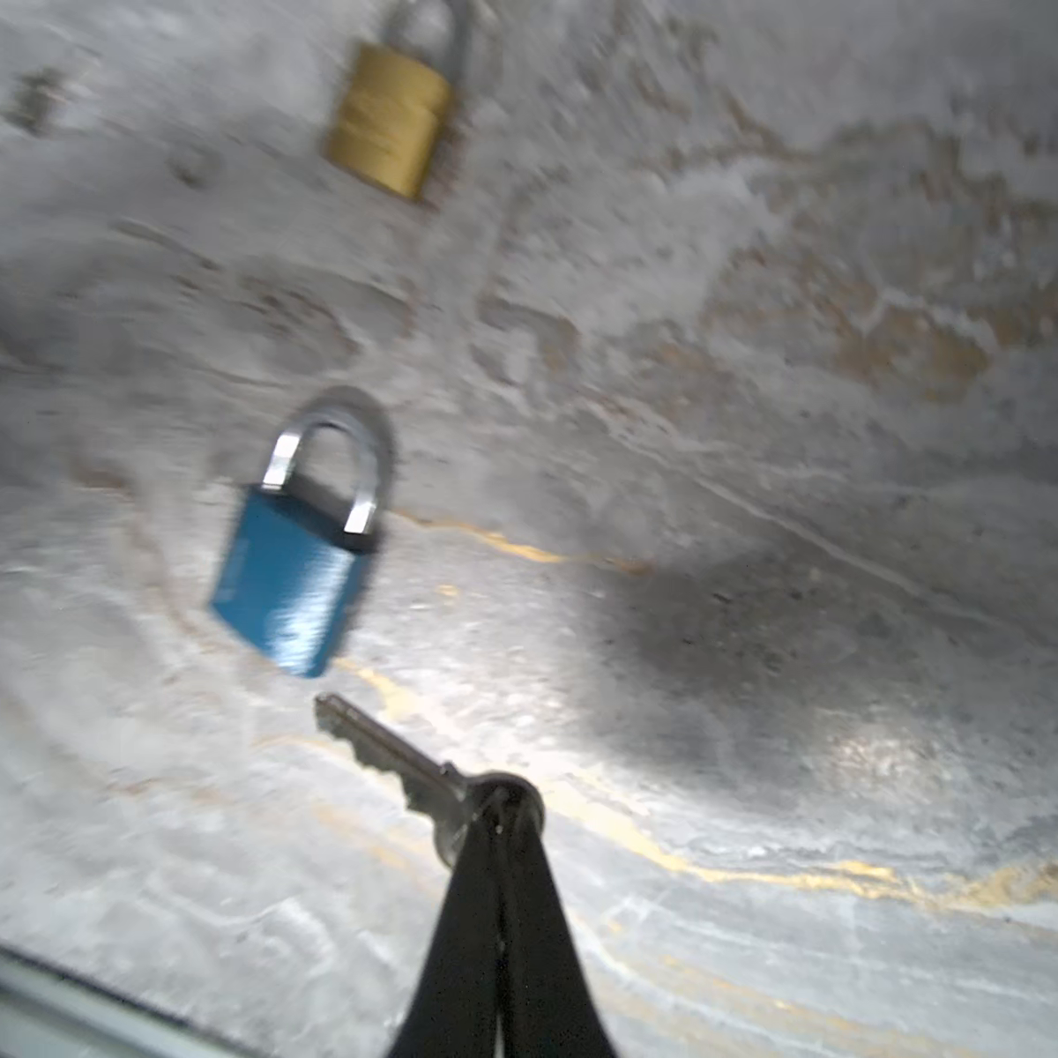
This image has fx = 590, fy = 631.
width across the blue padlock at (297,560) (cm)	3
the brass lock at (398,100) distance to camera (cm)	13
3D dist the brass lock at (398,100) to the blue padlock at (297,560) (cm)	10
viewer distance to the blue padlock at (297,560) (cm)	14
